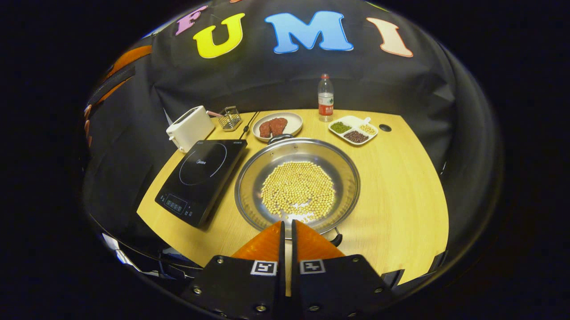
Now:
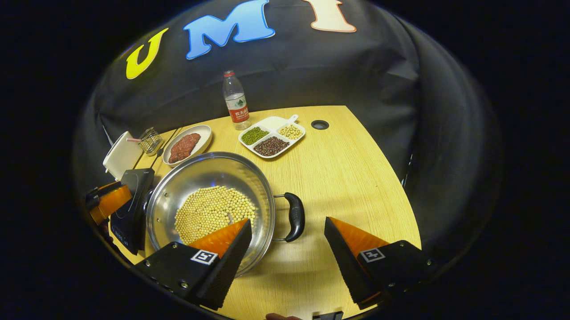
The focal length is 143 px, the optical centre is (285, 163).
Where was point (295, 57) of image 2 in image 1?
[369, 71]
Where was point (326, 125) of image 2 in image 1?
[389, 129]
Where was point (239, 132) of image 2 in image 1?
[326, 123]
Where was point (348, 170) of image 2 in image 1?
[406, 161]
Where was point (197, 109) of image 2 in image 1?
[279, 98]
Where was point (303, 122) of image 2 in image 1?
[373, 123]
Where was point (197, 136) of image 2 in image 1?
[285, 120]
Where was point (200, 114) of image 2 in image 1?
[281, 103]
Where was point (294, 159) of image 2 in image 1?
[372, 149]
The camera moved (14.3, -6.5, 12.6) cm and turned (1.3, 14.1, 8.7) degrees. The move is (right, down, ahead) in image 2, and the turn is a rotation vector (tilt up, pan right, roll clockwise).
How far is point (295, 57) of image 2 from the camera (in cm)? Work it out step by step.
Match in image 1: (369, 71)
Lens distortion: too large to triangulate
Depth ~ 35.7 cm
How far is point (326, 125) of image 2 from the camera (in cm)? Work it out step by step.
Match in image 1: (389, 129)
Lens distortion: too large to triangulate
Depth ~ 40.4 cm
